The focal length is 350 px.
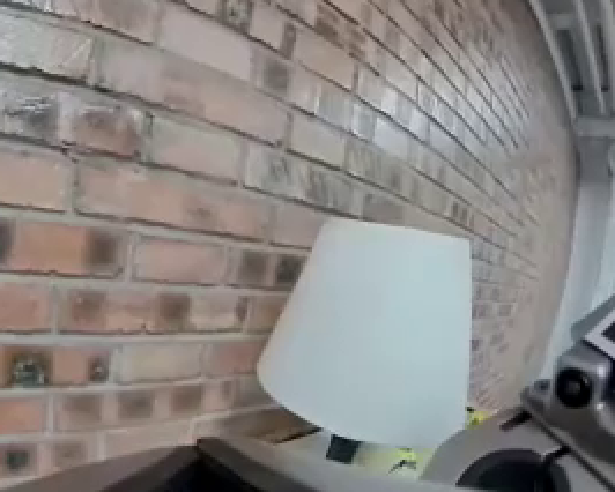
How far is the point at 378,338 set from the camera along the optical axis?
0.911 feet

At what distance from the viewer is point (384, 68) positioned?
1.910ft

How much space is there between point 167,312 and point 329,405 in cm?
20.0

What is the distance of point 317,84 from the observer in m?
0.473

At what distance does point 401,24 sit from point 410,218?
0.357 meters

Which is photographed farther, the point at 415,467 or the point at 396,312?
the point at 415,467

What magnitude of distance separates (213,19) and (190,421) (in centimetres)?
49.1

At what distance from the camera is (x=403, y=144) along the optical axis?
644 mm

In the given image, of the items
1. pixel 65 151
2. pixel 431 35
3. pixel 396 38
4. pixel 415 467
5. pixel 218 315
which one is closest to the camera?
pixel 65 151

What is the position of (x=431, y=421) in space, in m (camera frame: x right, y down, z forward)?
(0.107, 0.139, 0.275)

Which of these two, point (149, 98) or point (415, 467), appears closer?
point (149, 98)

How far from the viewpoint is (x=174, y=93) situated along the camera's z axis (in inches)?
12.86

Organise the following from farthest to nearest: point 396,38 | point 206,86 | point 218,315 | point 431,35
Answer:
1. point 431,35
2. point 396,38
3. point 218,315
4. point 206,86

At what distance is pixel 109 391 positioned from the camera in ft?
1.038

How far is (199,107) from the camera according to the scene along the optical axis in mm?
350

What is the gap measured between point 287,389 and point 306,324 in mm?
58

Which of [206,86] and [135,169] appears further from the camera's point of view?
[206,86]

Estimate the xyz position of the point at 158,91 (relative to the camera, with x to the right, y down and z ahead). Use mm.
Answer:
(-140, -160, 313)

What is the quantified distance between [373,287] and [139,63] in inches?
11.77

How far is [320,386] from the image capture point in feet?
0.904

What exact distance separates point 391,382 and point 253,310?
0.739ft

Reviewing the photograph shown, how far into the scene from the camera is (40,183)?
9.57 inches

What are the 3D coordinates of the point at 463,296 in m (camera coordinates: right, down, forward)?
(0.137, 0.042, 0.312)
